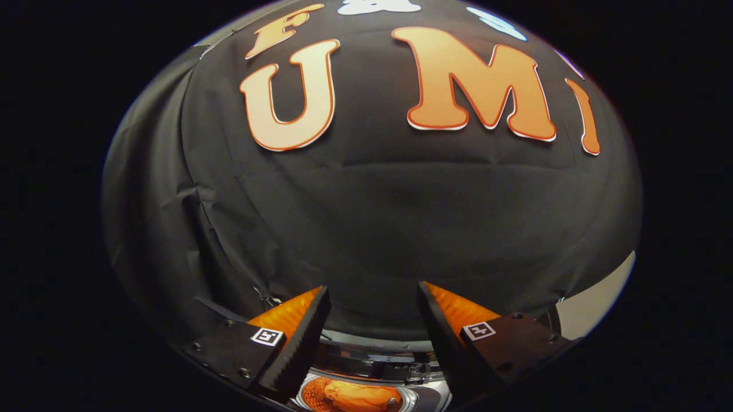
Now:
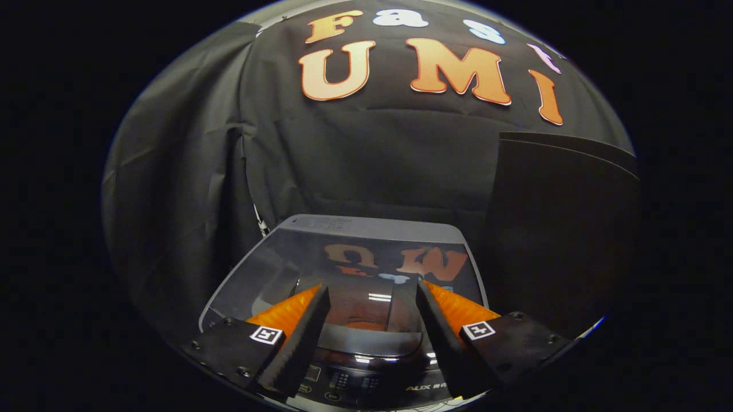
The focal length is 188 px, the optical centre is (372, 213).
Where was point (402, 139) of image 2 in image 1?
[397, 200]
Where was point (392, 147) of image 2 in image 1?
[385, 208]
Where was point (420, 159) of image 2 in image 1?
[420, 222]
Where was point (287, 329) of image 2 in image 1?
on the gripper
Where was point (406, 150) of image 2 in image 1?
[403, 212]
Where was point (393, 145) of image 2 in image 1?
[386, 206]
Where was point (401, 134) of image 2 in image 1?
[396, 193]
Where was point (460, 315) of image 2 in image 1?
on the gripper
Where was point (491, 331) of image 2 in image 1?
on the gripper
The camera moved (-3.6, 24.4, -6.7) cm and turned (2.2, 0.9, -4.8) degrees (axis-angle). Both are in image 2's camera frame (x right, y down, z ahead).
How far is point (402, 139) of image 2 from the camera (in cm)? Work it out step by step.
In image 1: (397, 200)
Lens distortion: too large to triangulate
Depth by eye ≈ 53.1 cm
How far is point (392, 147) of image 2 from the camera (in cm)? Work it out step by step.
In image 1: (385, 208)
Lens distortion: too large to triangulate
Depth by eye ≈ 54.8 cm
